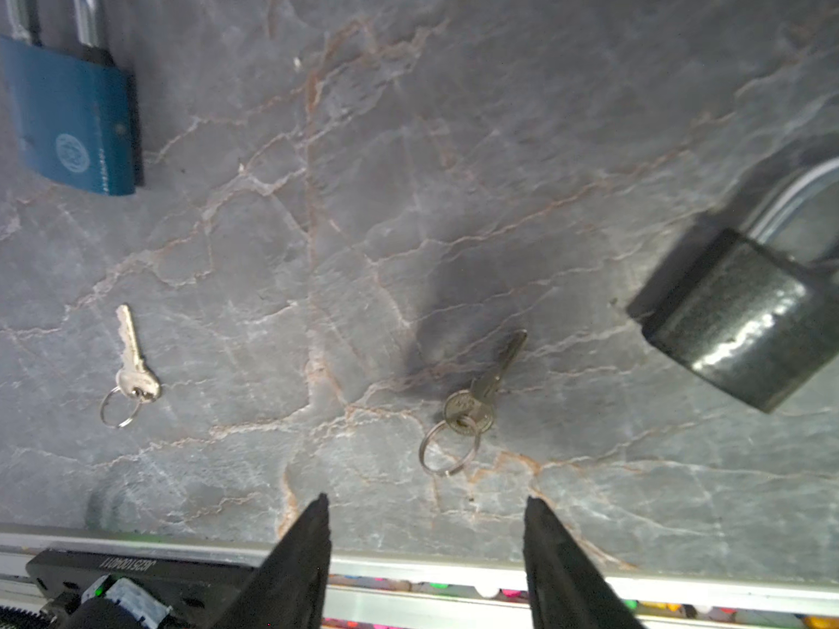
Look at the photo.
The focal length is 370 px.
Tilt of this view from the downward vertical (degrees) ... 28°
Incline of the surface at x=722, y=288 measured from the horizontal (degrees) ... 13°
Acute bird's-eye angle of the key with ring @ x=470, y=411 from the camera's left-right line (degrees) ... 69°
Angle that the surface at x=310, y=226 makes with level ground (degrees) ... 0°
